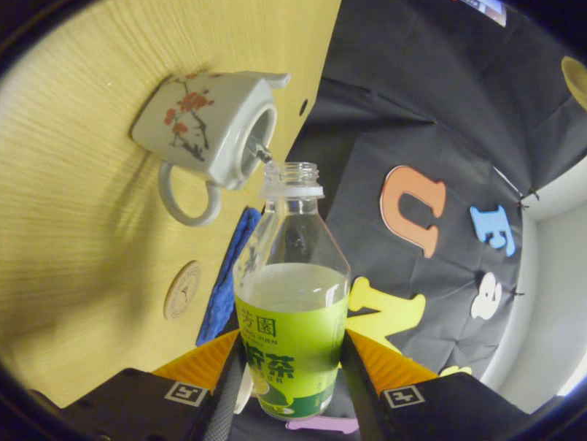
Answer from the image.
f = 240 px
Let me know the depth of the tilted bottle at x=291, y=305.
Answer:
Maybe 9.7 centimeters.
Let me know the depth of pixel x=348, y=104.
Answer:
Maybe 87.6 centimeters.
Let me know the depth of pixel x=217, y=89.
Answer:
Maybe 9.4 centimeters.
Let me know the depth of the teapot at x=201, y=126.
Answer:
Maybe 9.4 centimeters.
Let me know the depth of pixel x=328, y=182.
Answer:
Maybe 75.6 centimeters.
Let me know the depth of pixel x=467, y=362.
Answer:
Maybe 68.1 centimeters.
